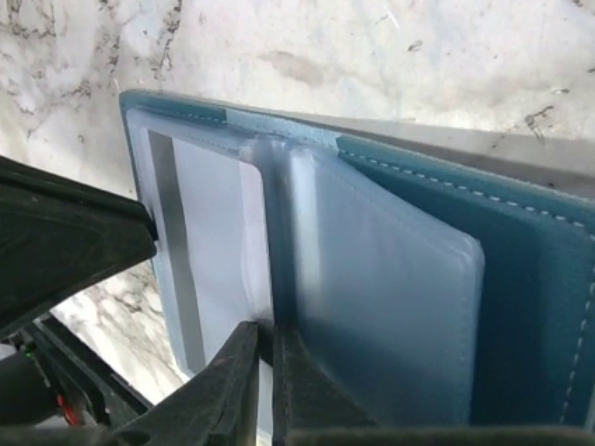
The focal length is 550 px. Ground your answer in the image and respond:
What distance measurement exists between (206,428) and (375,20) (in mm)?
76

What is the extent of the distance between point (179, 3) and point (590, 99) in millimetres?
104

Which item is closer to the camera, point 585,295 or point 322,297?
point 585,295

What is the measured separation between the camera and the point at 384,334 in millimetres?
106

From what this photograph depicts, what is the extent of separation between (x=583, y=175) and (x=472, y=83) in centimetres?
2.3

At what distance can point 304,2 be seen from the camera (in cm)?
11.3

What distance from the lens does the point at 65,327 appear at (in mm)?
389

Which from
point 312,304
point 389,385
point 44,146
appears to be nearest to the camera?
point 389,385

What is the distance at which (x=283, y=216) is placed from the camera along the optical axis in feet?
0.421

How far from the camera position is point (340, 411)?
0.272 feet

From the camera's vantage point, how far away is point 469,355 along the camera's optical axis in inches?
3.43

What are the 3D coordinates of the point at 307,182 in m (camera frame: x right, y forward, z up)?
(0.002, 0.118, 0.008)

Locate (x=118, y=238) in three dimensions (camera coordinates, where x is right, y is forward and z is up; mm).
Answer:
(-54, 165, -5)

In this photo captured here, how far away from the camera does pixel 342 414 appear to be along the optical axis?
0.081 metres

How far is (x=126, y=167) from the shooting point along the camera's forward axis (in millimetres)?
205

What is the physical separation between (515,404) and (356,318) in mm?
35

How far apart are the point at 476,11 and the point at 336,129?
1.53 inches

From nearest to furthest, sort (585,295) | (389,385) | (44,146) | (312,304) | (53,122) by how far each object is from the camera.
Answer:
(585,295) < (389,385) < (312,304) < (53,122) < (44,146)

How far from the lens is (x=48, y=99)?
23.9 centimetres

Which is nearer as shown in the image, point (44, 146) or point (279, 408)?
point (279, 408)

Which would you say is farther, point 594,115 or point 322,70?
point 322,70

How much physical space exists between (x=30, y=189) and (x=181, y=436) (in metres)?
0.108

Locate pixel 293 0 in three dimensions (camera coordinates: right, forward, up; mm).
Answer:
(-1, 115, 45)
